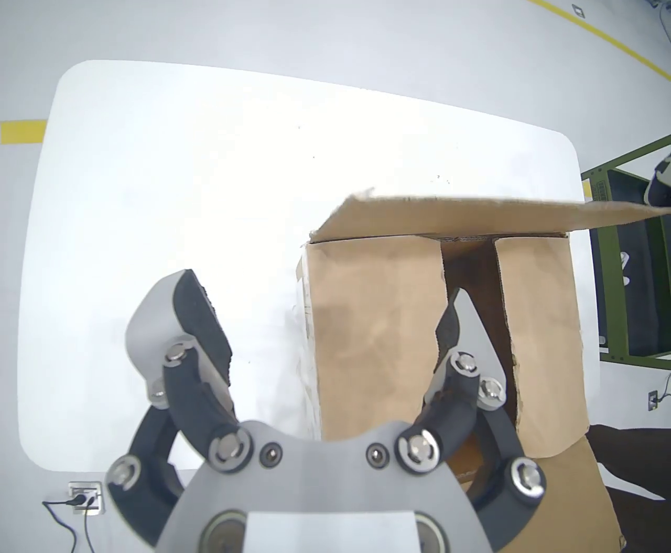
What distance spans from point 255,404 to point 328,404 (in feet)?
0.634

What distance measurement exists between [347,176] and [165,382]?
39.6 centimetres

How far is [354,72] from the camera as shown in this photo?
45.02 inches

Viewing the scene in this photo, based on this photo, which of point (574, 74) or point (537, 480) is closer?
point (537, 480)

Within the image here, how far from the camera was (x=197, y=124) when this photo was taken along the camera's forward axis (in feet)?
1.191

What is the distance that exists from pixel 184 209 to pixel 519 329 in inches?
17.08

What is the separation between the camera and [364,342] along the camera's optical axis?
210 millimetres

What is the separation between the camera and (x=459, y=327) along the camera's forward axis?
0.097m

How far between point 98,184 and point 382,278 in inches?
15.79

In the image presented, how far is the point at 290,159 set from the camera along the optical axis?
0.387 m

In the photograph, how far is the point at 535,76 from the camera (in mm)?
1432

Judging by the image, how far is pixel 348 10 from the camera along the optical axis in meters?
1.181

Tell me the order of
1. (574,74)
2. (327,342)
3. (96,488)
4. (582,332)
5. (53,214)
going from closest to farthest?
(327,342) < (53,214) < (582,332) < (96,488) < (574,74)

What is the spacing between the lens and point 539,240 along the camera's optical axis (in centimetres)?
26.2

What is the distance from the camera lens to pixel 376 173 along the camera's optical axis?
415mm

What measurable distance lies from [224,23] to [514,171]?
1.358 metres

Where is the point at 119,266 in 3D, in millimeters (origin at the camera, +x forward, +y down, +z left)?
(325, -17, 277)

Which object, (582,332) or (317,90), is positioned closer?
(317,90)

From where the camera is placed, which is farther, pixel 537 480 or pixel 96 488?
pixel 96 488

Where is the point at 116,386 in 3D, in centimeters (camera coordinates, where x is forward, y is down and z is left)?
(31.1, 14.0, 27.4)

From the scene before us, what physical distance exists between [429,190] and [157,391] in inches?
18.34

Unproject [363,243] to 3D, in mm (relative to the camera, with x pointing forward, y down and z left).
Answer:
(217, -31, -32)

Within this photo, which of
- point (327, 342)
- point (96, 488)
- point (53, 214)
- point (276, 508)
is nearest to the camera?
point (276, 508)
